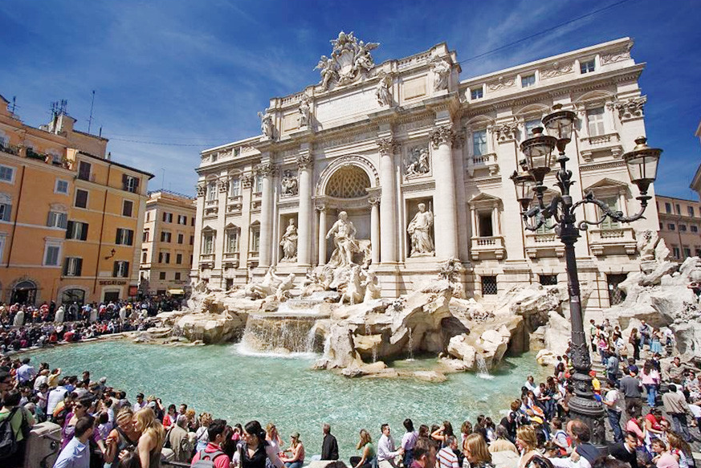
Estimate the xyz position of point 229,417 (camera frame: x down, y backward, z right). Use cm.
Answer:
(390, -737, -258)

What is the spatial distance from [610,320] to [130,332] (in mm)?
20370

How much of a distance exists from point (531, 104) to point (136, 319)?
2333 centimetres

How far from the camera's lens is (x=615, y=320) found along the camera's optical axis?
12438mm

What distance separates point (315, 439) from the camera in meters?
6.53

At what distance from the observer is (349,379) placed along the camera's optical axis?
9.77 meters

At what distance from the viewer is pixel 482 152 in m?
18.7

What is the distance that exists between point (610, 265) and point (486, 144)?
8.26m

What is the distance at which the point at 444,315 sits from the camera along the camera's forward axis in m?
12.8

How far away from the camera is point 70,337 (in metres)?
14.7

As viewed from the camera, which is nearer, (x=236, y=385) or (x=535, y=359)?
(x=236, y=385)

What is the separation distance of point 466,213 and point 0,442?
1809cm

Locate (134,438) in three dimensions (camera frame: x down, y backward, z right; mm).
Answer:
(2467, -4179, -2601)

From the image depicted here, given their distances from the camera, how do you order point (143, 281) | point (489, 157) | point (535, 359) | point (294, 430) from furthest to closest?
point (143, 281) → point (489, 157) → point (535, 359) → point (294, 430)

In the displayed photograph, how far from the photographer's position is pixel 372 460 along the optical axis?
5.04 metres

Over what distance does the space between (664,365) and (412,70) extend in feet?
58.5

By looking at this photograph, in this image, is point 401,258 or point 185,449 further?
point 401,258

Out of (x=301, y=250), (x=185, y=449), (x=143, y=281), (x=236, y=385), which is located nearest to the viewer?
(x=185, y=449)

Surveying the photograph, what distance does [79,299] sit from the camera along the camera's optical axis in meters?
19.7

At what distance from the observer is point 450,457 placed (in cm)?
405

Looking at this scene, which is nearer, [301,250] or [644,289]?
[644,289]

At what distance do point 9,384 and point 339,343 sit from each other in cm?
776

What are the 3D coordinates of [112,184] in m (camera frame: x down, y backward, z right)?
(-2.81, -19.65, -13.39)
